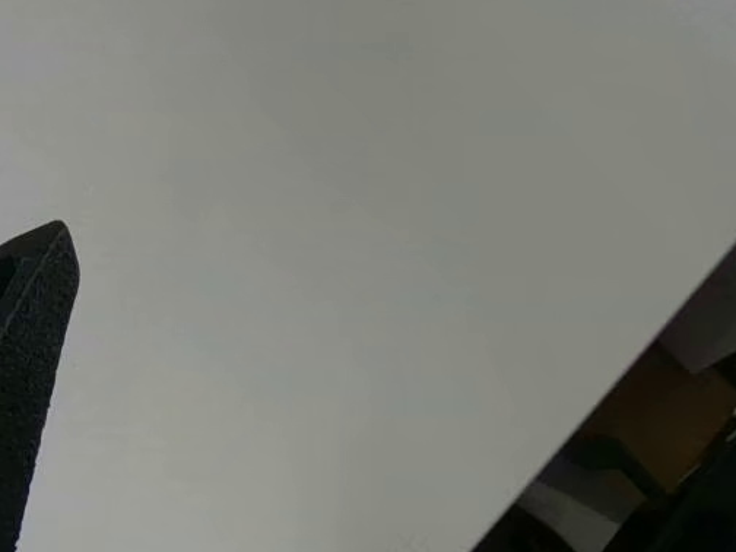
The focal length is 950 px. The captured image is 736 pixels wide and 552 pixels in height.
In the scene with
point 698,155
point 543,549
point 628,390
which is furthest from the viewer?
point 698,155

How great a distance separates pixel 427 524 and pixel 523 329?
0.278ft

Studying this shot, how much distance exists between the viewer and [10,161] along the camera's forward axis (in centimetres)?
31.9

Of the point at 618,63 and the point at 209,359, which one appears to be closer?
the point at 209,359

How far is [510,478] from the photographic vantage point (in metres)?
0.327

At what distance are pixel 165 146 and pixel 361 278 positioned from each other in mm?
85

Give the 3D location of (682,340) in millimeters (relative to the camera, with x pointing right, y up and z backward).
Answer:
(134, -28, -399)

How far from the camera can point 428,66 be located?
0.391m

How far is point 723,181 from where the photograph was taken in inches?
16.42

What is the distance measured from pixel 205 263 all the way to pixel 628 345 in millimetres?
165

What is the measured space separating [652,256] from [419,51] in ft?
0.420

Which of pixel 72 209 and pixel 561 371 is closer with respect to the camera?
pixel 72 209

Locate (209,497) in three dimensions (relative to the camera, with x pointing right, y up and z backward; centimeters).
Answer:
(-4.9, -6.9, -29.4)

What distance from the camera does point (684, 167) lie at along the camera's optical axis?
413 mm

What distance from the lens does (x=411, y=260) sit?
351 millimetres

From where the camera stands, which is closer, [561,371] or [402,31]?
[561,371]

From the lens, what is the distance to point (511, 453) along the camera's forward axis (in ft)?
1.087

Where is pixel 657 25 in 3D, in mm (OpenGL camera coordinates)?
(138, 119, -445)

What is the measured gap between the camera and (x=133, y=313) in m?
0.311

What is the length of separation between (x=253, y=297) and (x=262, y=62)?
9.9cm

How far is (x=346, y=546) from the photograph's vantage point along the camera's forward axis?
301mm

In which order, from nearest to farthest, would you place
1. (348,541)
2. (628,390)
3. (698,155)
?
(348,541) < (628,390) < (698,155)

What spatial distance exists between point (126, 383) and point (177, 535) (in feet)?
0.166
